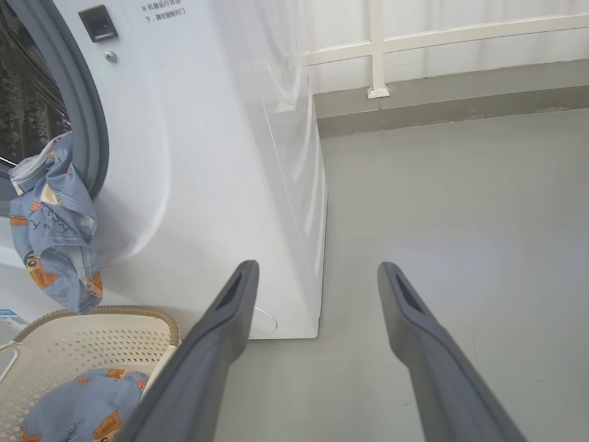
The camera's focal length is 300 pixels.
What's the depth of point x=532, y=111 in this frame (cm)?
83.4
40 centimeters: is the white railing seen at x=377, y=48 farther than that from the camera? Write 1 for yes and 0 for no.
1
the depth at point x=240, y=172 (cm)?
25.8
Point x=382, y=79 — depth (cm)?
90.7
